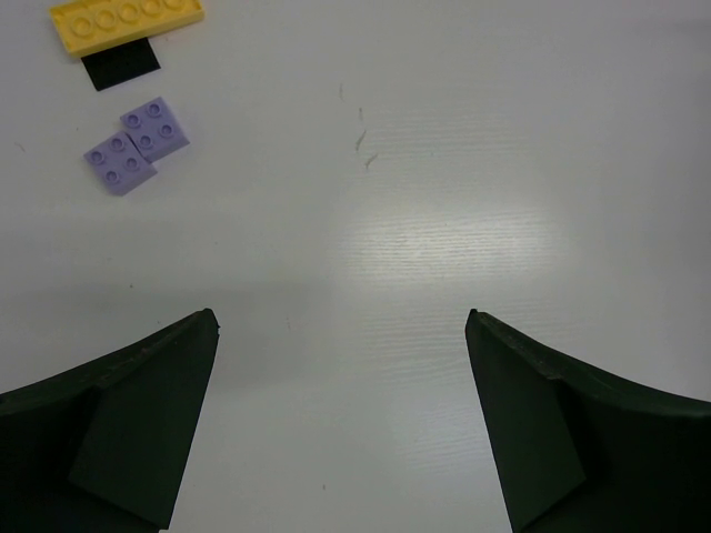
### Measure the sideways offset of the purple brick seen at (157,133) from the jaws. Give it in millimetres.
left by 132 millimetres

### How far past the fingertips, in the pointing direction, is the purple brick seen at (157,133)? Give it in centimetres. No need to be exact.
18 centimetres

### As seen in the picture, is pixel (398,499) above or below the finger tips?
below

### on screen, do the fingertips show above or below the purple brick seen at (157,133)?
below

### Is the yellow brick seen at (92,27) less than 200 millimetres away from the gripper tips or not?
nope

